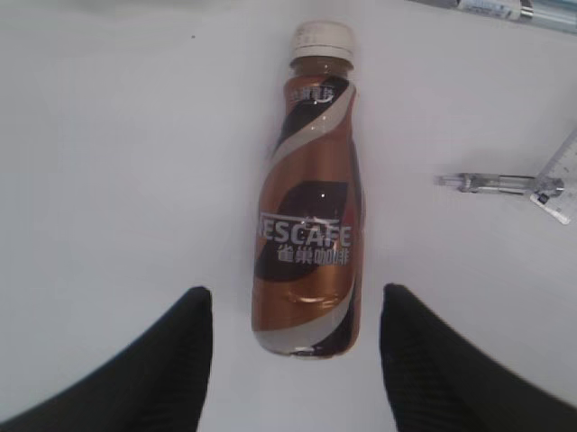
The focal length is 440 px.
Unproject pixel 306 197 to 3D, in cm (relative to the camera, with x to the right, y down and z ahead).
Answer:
(0.8, -0.2, 21.1)

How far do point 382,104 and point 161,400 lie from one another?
21.7 centimetres

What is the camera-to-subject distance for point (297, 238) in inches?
8.28

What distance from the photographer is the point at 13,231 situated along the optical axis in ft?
0.900

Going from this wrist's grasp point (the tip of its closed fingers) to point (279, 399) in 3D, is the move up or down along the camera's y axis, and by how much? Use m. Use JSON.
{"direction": "down", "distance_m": 0.091}

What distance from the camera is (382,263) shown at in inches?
10.51

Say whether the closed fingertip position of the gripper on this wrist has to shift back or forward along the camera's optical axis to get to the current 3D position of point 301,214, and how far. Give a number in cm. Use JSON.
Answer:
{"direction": "forward", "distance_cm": 9.0}

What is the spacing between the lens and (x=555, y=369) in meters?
0.268

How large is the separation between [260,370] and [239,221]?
3.67 inches

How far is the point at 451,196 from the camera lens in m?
0.262

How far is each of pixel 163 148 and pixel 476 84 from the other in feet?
0.613

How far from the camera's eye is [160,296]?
27.4cm

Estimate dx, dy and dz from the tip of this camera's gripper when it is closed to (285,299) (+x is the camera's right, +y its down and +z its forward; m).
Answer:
(-0.004, 0.015, 0.092)

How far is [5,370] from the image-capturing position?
0.281m

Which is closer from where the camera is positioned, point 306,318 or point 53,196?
point 306,318

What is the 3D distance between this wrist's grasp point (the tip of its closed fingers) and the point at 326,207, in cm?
9.5

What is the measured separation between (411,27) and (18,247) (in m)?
0.270

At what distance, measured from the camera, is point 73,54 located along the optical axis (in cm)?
26.5

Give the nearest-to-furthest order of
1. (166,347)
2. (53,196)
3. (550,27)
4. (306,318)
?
(166,347), (306,318), (550,27), (53,196)

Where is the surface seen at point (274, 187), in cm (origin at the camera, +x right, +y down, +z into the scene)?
(-0.7, -0.7, 21.9)

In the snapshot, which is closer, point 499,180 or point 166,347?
point 166,347

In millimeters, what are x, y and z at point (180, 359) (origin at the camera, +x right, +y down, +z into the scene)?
(-22, 32, 91)

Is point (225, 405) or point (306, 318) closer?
point (306, 318)

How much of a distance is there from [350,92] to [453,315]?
14.8 centimetres

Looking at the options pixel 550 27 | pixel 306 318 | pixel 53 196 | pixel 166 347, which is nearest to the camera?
pixel 166 347

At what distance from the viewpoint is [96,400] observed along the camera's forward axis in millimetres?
69

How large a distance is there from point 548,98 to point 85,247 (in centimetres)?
28.7
